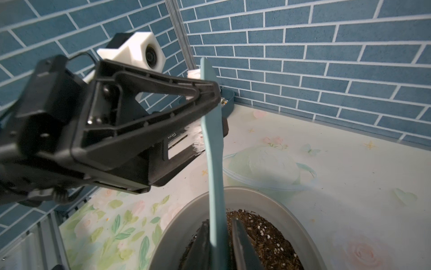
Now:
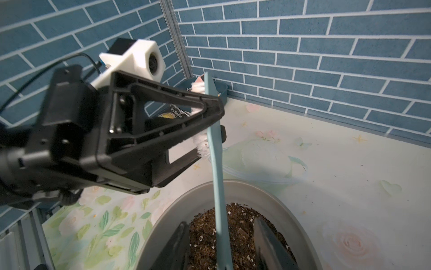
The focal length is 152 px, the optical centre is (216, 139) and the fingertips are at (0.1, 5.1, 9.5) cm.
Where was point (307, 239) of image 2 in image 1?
[314, 247]
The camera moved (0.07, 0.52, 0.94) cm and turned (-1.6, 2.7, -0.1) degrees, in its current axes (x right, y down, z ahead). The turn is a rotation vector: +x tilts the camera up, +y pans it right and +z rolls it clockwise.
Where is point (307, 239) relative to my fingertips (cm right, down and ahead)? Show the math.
In image 1: (314, 247)
Lens distortion: small
Without the rotation = (314, 247) rotated by (1.6, -2.7, 0.1) degrees = (302, 238)
Shift in x = 302 - 307 = -5 px, too small to triangulate
Depth ≈ 17.5 cm
Right of the camera ≈ 10.4 cm
Down from the camera ≈ 10.8 cm
From the fingertips = (right, down, depth) - fingertips = (10.4, 10.8, 17.5) - (0.1, 5.1, 9.5) = (10.3, 5.7, 8.0) cm
Would the fingertips close on that exact spot? no
